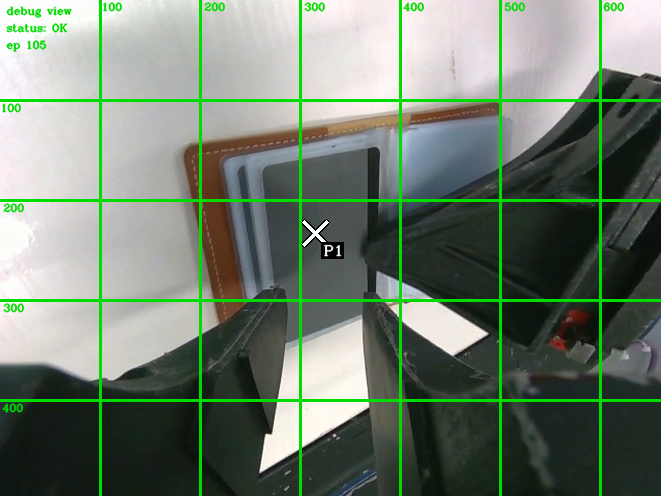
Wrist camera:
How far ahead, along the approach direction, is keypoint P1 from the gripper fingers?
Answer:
The remaining forward travel before the fingers are even with keypoint P1 is 3.6 centimetres.
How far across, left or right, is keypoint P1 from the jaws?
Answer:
Measured sideways from the fingers, the position of keypoint P1 is 0.4 centimetres to the left.
